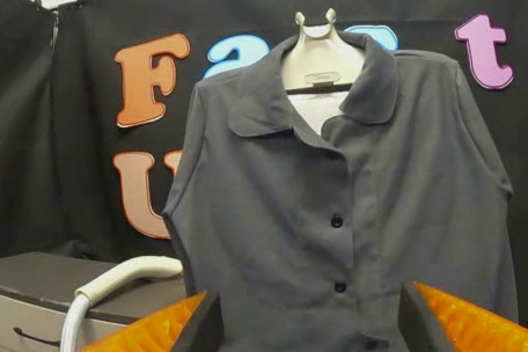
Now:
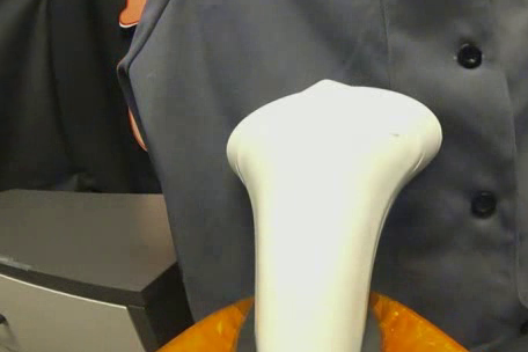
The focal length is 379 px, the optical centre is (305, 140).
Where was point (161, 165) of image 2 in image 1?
[194, 273]
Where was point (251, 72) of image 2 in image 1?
[234, 225]
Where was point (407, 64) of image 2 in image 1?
[306, 226]
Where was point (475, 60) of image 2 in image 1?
[339, 224]
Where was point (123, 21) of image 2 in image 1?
[120, 121]
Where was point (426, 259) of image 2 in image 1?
[313, 311]
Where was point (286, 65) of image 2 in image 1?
[250, 222]
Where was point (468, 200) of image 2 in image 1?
[332, 285]
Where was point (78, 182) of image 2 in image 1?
[71, 247]
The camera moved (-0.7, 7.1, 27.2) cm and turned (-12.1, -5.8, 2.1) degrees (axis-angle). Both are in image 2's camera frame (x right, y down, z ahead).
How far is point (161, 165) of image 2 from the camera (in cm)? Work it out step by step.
In image 1: (194, 273)
Lens distortion: too large to triangulate
Depth: about 21.2 cm
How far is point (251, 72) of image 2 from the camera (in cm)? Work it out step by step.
In image 1: (234, 225)
Lens distortion: too large to triangulate
Depth: about 23.0 cm
